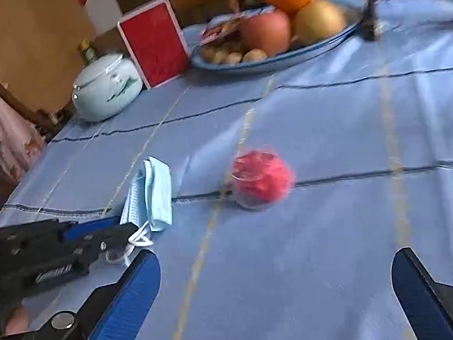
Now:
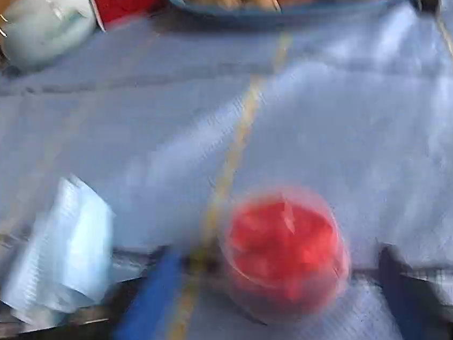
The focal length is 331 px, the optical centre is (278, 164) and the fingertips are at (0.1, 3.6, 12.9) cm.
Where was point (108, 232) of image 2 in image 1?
[172, 189]
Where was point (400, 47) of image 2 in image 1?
[344, 67]
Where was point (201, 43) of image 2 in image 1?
[218, 89]
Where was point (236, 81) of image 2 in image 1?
[240, 107]
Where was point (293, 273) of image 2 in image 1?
[262, 179]
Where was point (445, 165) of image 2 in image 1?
[357, 129]
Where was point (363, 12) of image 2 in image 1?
[323, 48]
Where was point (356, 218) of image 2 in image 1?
[301, 162]
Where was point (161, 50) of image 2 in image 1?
[193, 97]
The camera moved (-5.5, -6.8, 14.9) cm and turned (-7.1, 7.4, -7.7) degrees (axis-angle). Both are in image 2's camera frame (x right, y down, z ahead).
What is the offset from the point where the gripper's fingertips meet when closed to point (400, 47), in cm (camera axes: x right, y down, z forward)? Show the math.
Match in image 1: (344, 67)
Lens distortion: too large to triangulate
Depth ≈ 26.5 cm
Right of the camera ≈ 10.8 cm
Down from the camera ≈ -10.4 cm
From the fingertips = (right, down, depth) - fingertips = (10.8, -10.4, 26.5) - (0.1, 3.6, 12.9) = (10.7, -14.0, 13.6) cm
Between the fingers? no
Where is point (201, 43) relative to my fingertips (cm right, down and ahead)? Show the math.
Match in image 1: (218, 89)
Lens distortion: too large to triangulate
Depth ≈ 29.5 cm
Right of the camera ≈ -7.3 cm
Down from the camera ≈ -11.5 cm
From the fingertips = (right, down, depth) - fingertips = (-7.3, -11.5, 29.5) - (0.1, 3.6, 12.9) = (-7.4, -15.1, 16.6) cm
Between the fingers? no
